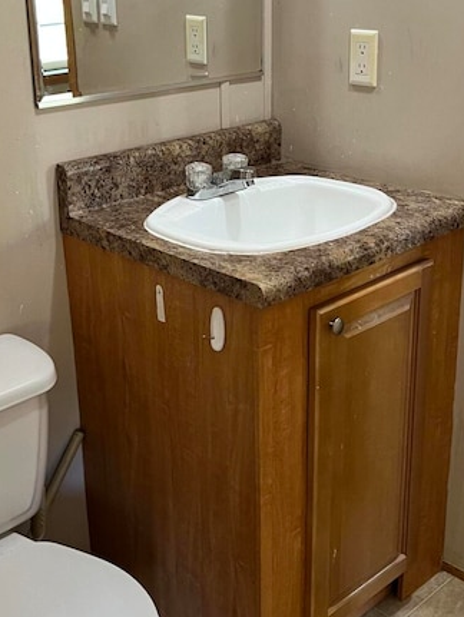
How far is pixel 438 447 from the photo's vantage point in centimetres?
195

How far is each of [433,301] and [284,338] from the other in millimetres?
442

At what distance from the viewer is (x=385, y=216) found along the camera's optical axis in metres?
1.70

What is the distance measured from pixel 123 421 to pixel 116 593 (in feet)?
1.27

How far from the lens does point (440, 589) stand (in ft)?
6.81

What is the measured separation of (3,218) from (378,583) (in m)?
1.06

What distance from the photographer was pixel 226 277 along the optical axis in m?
1.44

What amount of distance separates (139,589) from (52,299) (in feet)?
1.98

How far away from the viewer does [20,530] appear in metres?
1.88

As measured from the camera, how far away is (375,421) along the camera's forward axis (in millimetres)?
1741

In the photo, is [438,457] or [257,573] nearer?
[257,573]

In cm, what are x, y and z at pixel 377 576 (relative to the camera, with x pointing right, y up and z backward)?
(30, -55, -191)

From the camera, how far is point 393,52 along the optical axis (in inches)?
70.8

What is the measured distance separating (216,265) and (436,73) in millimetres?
632

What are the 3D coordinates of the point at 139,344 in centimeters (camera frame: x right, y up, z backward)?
(-17, -7, -171)

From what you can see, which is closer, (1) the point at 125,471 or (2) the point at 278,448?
(2) the point at 278,448

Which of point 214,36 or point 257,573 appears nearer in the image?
point 257,573

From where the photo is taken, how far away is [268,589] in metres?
1.65

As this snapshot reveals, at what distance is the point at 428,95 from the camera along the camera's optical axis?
1771 millimetres

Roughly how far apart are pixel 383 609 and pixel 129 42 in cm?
132

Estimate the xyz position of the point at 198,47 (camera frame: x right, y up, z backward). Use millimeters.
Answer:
(-72, 559, -1908)
